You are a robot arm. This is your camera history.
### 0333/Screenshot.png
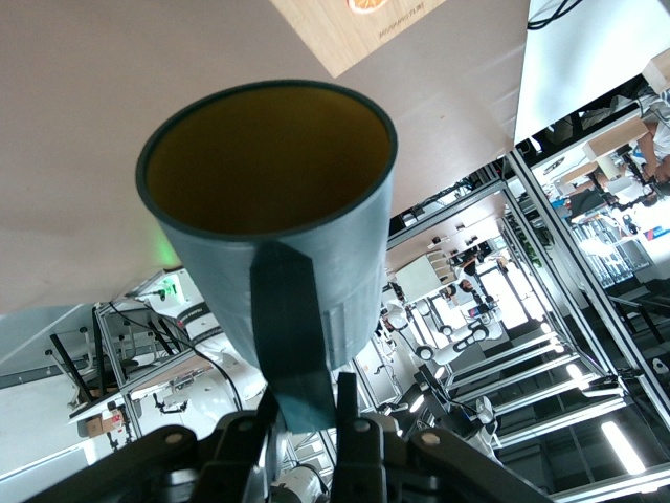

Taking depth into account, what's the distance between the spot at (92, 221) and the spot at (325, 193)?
68.3 cm
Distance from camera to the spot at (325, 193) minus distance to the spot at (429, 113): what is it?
-73.6 cm
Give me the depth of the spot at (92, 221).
70.6 cm
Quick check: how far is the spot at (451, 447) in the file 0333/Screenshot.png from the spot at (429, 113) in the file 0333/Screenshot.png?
90.0 cm
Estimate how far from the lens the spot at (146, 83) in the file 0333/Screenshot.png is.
48.2 cm
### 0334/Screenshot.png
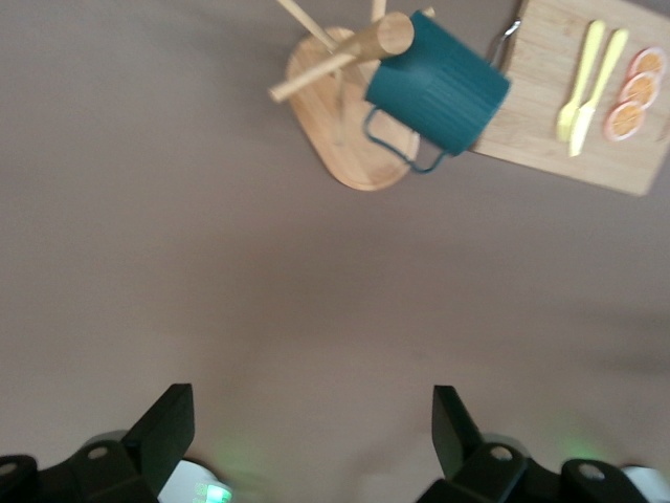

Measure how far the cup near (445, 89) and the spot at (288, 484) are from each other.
75.9 cm
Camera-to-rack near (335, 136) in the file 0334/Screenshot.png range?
54.7 cm
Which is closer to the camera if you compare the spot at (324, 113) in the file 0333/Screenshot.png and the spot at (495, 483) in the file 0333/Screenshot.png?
The spot at (495, 483) in the file 0333/Screenshot.png
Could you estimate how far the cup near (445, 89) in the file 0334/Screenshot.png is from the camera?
30.6 cm
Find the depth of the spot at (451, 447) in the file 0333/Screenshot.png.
10.6 cm
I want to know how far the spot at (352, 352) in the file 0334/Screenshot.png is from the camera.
69.4 cm
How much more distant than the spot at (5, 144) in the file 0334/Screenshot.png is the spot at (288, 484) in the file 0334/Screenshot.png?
29.4 cm
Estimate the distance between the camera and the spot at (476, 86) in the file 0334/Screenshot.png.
30.6 cm
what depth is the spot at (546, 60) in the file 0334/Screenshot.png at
55.8 cm
